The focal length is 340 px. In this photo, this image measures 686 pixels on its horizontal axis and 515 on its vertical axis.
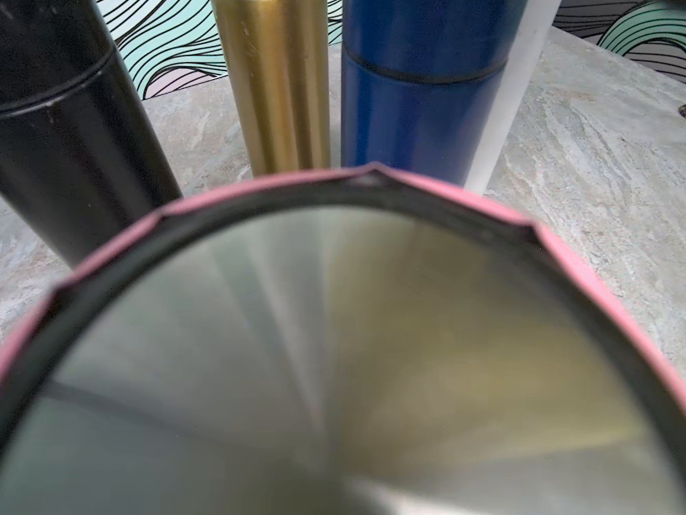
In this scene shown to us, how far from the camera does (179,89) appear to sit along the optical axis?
20.47 inches

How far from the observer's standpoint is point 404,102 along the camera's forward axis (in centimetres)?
12.4

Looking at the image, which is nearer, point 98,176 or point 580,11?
point 98,176

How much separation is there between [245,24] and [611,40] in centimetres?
69.9

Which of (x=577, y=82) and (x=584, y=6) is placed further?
(x=584, y=6)

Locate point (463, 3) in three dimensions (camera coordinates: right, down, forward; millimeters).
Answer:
(34, -68, 98)

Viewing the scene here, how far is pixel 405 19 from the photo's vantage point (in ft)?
0.339

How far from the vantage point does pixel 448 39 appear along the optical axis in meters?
0.105

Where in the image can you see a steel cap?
(328, 390)

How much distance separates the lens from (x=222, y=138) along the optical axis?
41.9 cm

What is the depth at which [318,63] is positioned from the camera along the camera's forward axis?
20.5cm

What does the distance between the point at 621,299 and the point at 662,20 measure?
512 mm

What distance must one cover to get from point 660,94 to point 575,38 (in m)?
0.167

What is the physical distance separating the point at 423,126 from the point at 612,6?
2.287ft

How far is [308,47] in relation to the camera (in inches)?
7.60

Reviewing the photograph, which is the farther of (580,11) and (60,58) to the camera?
(580,11)

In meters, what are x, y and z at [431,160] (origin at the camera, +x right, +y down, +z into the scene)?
(0.036, -0.037, 0.143)

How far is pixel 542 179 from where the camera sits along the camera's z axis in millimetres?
378
